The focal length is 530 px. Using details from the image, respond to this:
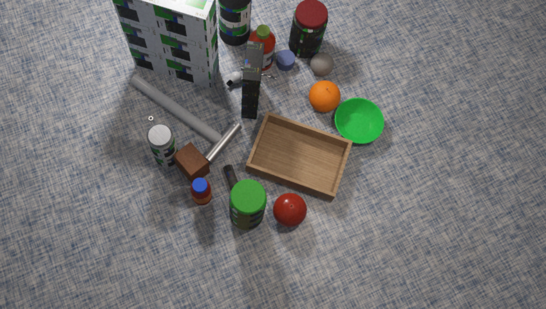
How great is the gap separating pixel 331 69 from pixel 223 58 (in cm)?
26.3

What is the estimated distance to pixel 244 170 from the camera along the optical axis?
118.9 cm

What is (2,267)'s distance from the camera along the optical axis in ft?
3.551

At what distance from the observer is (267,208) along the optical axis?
3.816 feet

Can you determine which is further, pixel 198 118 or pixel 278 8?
pixel 278 8

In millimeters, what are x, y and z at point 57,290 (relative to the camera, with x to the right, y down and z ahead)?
(-438, 277, 1075)

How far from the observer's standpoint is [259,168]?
1.149 meters

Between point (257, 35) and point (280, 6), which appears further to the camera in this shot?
point (280, 6)

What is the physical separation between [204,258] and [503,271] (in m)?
0.650

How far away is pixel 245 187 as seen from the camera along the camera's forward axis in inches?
40.16

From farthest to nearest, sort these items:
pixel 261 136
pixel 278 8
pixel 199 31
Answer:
pixel 278 8
pixel 261 136
pixel 199 31

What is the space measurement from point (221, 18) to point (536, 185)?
0.824 metres

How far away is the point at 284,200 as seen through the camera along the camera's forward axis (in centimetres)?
110.6

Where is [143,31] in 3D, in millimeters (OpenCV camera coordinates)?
(-267, -255, 1093)

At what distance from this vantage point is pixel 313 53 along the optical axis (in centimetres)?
127.8

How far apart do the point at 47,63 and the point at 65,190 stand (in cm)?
31.9

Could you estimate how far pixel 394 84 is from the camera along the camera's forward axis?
129.0cm
